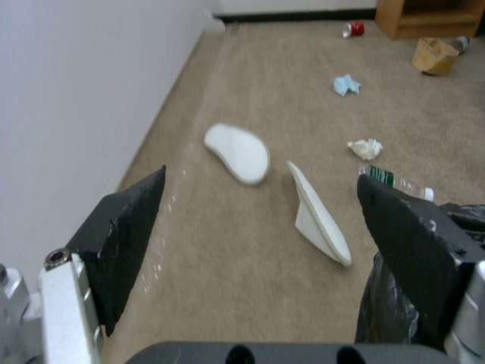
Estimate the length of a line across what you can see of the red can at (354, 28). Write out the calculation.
Real size ≈ 11.6 cm
Edge pixels: (342, 31), (364, 27)
Size in pixels = sqrt((364 - 342)^2 + (31 - 27)^2) = 22 px
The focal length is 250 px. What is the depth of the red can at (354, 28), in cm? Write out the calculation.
Depth = focal length * real size / size in pixels = 250 * 11.6 / 22 = 131.8 cm
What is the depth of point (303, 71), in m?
1.116
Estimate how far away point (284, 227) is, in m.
0.591
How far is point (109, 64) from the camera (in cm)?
64.1
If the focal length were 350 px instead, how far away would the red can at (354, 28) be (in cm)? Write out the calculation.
Depth = focal length * real size / size in pixels = 350 * 11.6 / 22 = 184.5 cm
